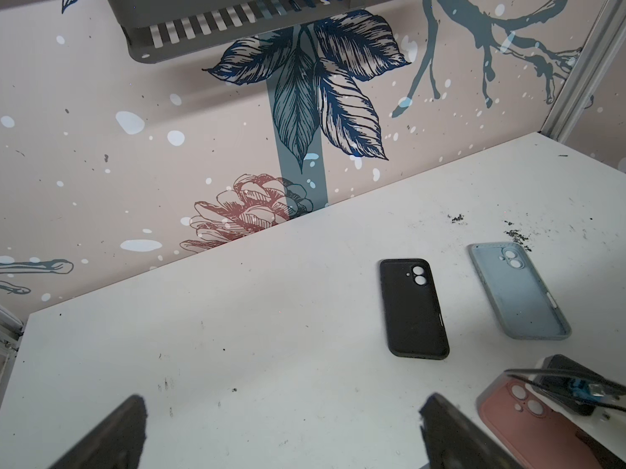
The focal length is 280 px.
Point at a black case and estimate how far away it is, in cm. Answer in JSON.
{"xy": [414, 323], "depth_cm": 39.1}
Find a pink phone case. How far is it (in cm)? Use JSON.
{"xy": [537, 434], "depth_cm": 30.1}
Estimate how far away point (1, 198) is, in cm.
39.3
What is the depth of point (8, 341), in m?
0.500
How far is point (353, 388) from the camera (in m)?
0.354
